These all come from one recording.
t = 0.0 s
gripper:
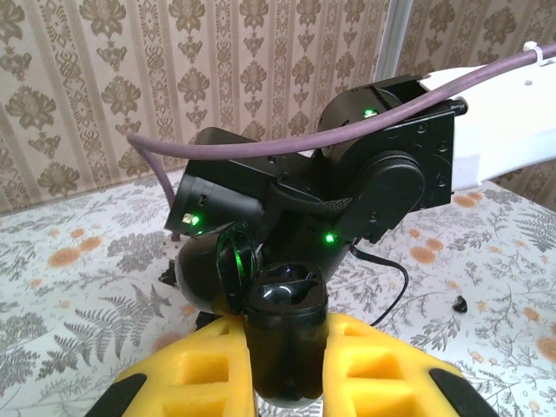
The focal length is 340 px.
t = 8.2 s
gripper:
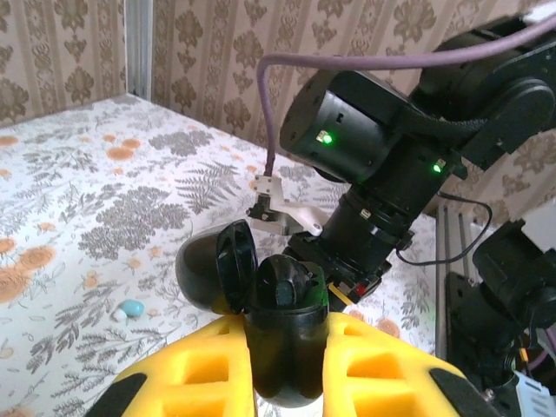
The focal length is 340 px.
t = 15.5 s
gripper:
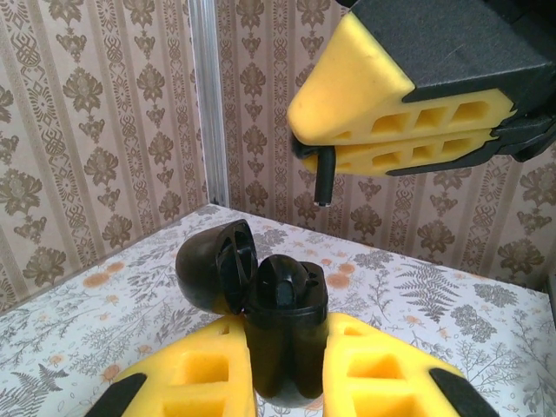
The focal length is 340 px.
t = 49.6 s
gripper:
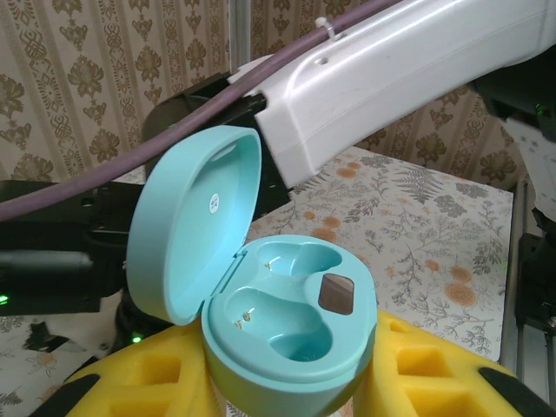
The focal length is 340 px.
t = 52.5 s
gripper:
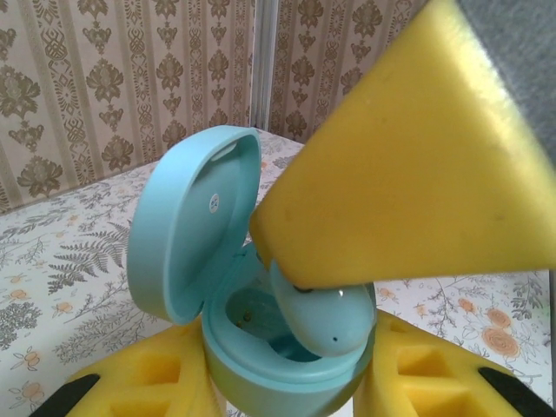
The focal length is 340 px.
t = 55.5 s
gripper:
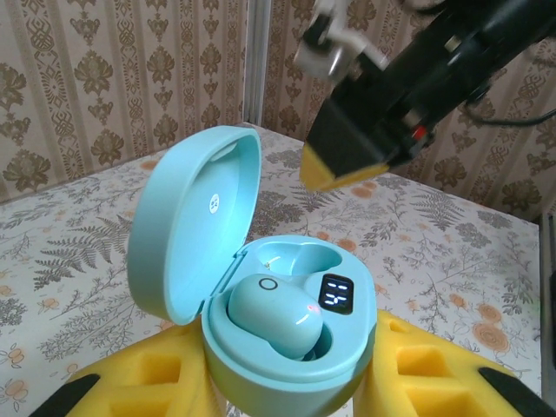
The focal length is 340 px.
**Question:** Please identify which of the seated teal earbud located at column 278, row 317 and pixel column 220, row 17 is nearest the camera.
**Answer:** seated teal earbud located at column 278, row 317

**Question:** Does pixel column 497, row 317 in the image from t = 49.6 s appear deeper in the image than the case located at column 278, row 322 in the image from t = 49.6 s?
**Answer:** Yes.

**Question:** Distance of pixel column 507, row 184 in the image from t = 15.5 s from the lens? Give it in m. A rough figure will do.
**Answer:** 0.56

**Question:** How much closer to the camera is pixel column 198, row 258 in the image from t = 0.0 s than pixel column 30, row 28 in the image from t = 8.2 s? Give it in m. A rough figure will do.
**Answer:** 0.47

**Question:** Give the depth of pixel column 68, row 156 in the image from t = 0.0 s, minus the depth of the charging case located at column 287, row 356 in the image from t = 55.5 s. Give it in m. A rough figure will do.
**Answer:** 0.55

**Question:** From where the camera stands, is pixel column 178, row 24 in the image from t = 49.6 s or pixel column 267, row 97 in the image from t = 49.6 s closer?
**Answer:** pixel column 267, row 97 in the image from t = 49.6 s

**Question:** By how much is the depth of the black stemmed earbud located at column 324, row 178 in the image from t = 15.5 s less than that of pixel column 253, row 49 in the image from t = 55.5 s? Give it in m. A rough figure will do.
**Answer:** 0.75

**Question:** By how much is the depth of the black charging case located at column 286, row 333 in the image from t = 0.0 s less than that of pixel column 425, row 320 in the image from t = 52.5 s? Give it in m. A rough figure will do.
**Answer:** 0.34

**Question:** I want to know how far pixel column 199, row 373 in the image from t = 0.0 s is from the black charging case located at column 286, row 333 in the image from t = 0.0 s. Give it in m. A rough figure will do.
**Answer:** 0.02

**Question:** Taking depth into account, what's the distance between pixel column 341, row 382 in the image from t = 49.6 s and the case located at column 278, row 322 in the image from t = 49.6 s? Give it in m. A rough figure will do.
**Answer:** 0.02

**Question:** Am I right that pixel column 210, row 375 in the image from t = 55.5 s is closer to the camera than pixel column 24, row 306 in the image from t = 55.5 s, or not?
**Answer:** Yes.

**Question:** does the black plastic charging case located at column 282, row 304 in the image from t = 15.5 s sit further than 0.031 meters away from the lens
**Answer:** Yes.

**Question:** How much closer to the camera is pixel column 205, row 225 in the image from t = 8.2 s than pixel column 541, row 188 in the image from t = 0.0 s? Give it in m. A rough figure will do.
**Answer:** 0.28

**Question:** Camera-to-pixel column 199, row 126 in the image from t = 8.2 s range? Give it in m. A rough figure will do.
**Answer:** 0.71

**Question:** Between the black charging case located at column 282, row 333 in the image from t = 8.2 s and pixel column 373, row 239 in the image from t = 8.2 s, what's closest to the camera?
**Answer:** black charging case located at column 282, row 333 in the image from t = 8.2 s

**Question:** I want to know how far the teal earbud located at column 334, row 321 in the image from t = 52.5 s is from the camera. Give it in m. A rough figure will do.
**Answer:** 0.06

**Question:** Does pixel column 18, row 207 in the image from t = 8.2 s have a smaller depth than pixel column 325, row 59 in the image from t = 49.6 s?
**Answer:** No.

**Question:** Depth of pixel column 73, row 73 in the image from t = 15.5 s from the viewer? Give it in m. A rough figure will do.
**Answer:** 0.55

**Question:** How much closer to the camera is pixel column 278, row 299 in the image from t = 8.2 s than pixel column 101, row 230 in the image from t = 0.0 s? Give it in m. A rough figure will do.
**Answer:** 0.48

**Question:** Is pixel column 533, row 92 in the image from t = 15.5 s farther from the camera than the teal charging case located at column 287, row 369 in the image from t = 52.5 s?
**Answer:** Yes.

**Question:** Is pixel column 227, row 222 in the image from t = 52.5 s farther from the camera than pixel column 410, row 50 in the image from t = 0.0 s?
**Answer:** No.

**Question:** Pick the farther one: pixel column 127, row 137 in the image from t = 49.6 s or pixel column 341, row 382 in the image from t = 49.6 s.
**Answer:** pixel column 127, row 137 in the image from t = 49.6 s

